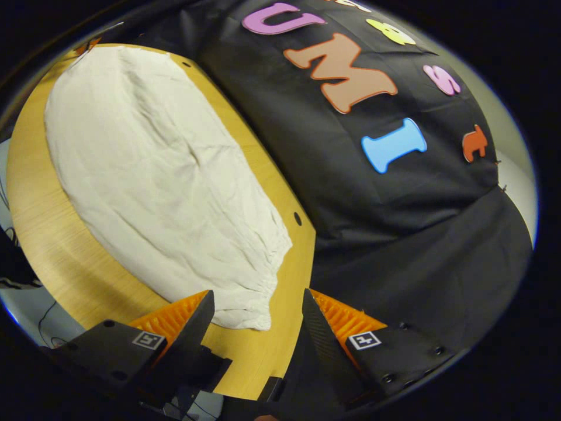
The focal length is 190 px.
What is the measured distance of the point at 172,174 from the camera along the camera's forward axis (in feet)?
0.736

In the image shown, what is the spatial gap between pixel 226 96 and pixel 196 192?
2.151ft

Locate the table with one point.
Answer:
(54, 234)

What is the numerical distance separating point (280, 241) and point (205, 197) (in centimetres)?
21.6

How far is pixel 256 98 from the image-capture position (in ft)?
1.863

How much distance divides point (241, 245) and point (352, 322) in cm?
22.8

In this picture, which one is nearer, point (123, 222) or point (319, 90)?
point (123, 222)

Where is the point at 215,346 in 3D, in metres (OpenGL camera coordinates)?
(-0.072, -0.186, -0.158)

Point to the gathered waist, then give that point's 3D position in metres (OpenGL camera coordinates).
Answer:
[258,292], at (-0.032, -0.148, -0.269)

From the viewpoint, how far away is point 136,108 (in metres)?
0.191

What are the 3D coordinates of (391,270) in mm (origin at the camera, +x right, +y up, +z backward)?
(521, -302, -712)

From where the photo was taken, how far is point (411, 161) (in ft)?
1.938

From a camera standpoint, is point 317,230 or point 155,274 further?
point 317,230

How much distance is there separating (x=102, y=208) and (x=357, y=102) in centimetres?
72.6

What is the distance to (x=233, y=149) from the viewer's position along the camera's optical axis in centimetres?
45.7

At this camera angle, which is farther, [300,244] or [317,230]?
[317,230]

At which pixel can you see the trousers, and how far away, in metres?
(159, 175), 0.204 metres

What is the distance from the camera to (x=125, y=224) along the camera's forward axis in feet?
0.452

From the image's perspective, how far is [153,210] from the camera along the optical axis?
0.581 feet

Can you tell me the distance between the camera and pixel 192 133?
0.316 meters
